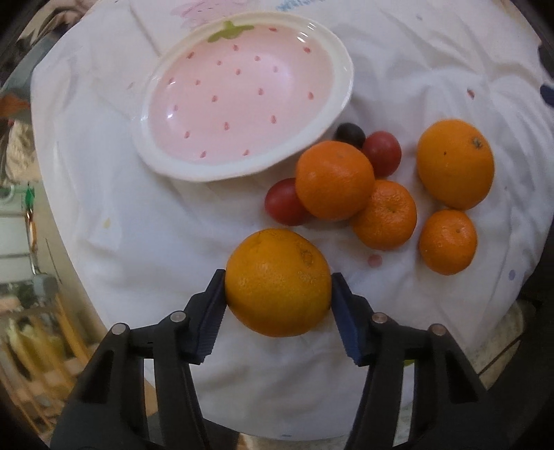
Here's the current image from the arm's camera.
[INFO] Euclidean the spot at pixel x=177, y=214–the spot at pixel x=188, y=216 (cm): 1.1
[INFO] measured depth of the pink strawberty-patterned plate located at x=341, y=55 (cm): 13.3
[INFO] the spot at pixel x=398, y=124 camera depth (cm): 13.9
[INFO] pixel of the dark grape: x=350, y=134
